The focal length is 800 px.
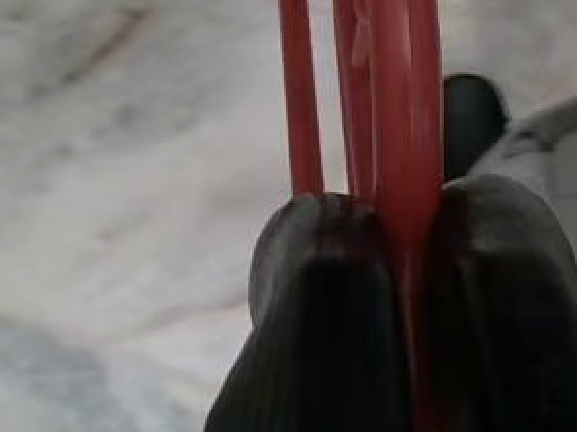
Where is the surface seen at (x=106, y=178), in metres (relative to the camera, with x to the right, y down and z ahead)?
(-0.143, -0.030, 0.638)

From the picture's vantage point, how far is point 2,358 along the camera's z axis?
0.67m

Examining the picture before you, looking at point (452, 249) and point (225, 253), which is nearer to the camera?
point (452, 249)

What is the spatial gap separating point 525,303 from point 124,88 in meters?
0.59

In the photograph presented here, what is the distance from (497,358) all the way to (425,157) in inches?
1.08

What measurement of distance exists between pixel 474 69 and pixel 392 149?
541 mm

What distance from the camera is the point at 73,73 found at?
628 millimetres

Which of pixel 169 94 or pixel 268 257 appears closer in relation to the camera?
pixel 268 257

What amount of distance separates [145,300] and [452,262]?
591 mm

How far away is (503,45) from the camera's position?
0.59 metres

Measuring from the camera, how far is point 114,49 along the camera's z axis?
24.52 inches

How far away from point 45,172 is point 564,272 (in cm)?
60.6

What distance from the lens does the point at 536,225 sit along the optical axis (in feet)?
0.27

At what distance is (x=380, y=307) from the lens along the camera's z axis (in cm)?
7.1

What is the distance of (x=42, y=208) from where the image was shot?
25.38 inches

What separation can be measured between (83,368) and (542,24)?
455 mm

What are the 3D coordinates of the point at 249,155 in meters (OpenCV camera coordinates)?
(-0.030, -0.048, 0.627)

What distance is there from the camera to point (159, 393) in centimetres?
66.0

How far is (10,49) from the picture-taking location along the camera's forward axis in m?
0.63

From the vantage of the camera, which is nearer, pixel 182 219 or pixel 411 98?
pixel 411 98

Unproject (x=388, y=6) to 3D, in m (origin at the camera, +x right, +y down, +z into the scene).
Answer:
(0.011, -0.022, 0.083)
